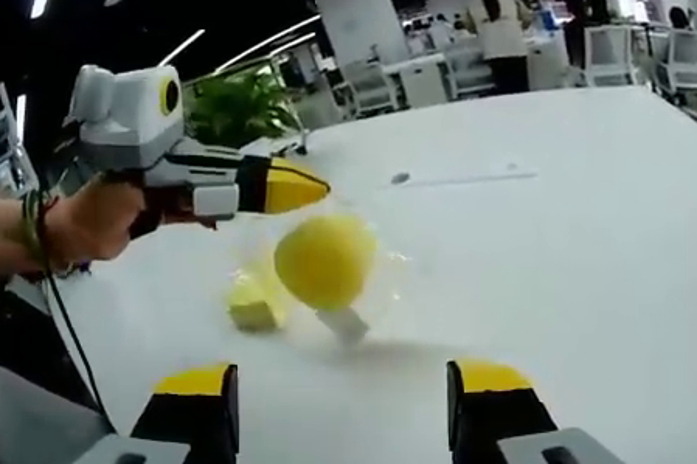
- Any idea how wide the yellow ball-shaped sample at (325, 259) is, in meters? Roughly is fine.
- 0.08m
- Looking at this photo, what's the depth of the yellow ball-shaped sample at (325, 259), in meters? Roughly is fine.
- 0.25m
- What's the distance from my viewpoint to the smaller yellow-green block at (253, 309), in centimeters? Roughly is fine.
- 36cm
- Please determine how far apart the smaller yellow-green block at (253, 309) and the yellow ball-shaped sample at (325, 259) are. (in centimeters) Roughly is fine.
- 15cm
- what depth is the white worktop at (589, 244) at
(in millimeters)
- 288mm
